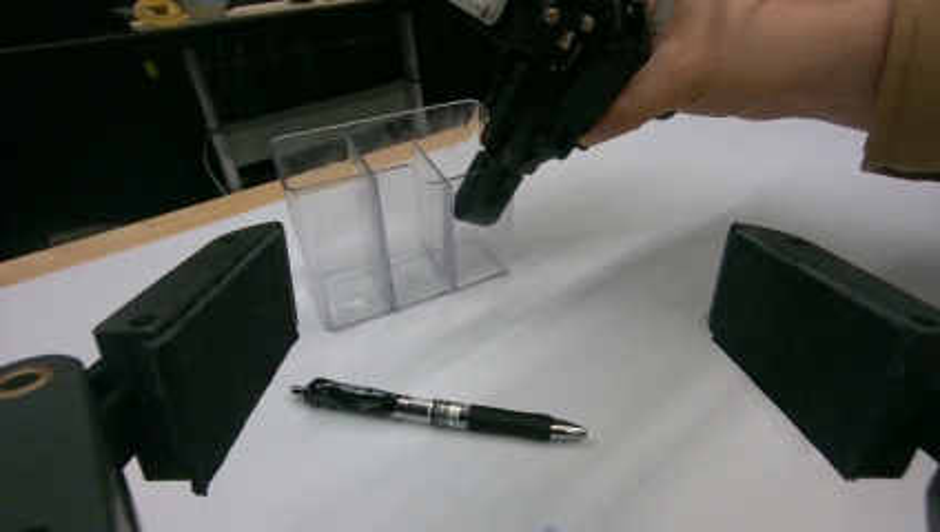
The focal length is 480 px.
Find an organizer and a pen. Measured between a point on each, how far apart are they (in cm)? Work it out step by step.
Organizer: pixel (406, 149), depth ≈ 31.6 cm
Pen: pixel (346, 397), depth ≈ 24.1 cm
Offset in the image plane ≈ 14.4 cm
Depth offset = 31.6 - 24.1 = 7.5 cm
Distance = √(offset in the image plane² + depth offset²) = √(14.4² + 7.5²) = 16.2 cm
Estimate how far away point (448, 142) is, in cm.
31.7
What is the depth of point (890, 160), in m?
0.250
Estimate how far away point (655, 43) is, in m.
0.242
